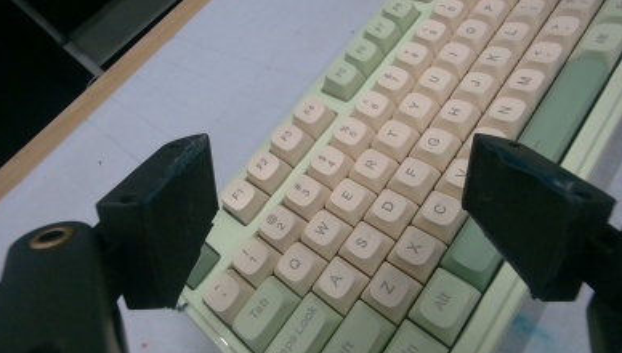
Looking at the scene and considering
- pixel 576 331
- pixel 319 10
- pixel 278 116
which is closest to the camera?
pixel 576 331

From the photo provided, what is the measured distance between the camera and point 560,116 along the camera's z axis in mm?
143

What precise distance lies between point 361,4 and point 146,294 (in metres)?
0.277

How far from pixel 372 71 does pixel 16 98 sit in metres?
1.623

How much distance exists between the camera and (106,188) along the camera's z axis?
274mm

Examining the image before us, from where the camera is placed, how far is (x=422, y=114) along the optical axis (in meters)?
0.166

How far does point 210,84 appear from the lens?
0.979ft

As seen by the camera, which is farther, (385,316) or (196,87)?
(196,87)

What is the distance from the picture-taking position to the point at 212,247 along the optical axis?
0.561ft

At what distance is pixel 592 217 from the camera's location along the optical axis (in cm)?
6.7

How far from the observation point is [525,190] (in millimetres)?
79

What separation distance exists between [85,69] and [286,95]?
147.5 centimetres

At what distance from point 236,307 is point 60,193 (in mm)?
230

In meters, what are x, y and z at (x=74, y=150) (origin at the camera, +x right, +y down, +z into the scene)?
(-0.213, -0.024, 0.319)

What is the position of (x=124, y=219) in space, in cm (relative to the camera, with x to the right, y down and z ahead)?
(-3.7, 0.9, 7.1)

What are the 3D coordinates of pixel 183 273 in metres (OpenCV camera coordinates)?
(-0.031, 0.024, 0.085)

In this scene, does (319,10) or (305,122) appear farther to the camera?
(319,10)

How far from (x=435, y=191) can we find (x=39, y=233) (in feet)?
0.430

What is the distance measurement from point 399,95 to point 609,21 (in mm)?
102

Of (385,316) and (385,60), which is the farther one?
(385,60)

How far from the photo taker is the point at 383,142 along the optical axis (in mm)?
164

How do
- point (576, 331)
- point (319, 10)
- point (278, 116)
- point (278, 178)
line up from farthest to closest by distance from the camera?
point (319, 10)
point (278, 116)
point (278, 178)
point (576, 331)

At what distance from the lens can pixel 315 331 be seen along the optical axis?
132 mm
